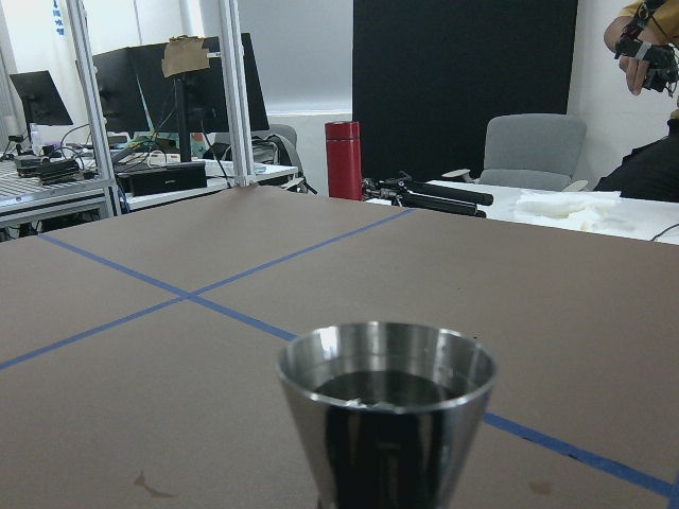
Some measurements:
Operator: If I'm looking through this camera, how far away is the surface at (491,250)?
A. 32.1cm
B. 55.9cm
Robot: B.
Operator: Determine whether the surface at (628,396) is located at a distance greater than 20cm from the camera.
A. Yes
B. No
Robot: A.
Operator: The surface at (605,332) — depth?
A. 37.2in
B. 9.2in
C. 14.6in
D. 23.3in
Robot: C.
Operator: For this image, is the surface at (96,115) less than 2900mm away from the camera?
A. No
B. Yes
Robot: B.
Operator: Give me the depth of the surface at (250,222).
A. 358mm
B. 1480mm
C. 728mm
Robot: C.
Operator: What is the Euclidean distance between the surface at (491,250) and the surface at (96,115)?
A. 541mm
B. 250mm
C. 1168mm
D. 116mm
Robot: C.
